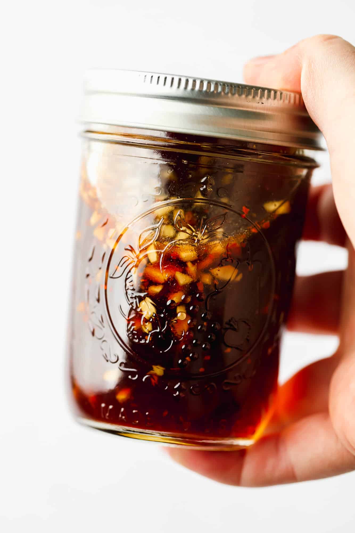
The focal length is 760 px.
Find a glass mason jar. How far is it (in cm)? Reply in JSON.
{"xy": [184, 255], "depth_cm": 21.4}
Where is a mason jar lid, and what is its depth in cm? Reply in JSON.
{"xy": [199, 108], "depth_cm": 20.8}
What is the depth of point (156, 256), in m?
0.215
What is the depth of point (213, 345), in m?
0.223
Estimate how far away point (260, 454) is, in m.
0.263
